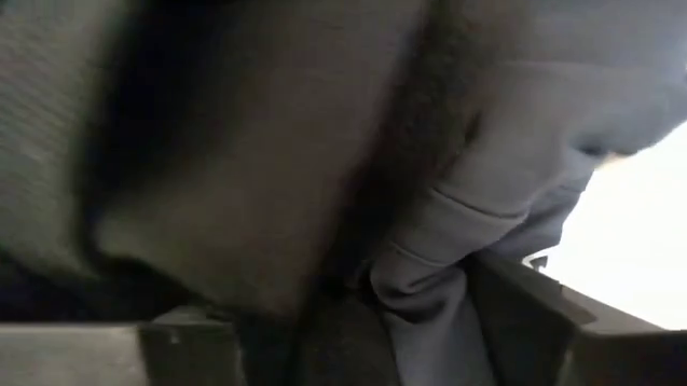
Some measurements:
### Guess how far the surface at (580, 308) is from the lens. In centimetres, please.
Around 6.4 centimetres.

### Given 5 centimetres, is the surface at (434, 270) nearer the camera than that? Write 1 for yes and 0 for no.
0

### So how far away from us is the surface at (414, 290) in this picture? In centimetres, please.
Around 9.2 centimetres.

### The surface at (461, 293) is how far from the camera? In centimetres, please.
Around 9.3 centimetres.

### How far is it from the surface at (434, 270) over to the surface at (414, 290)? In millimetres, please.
Around 8 millimetres.

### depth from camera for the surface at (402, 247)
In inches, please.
Around 3.5 inches.

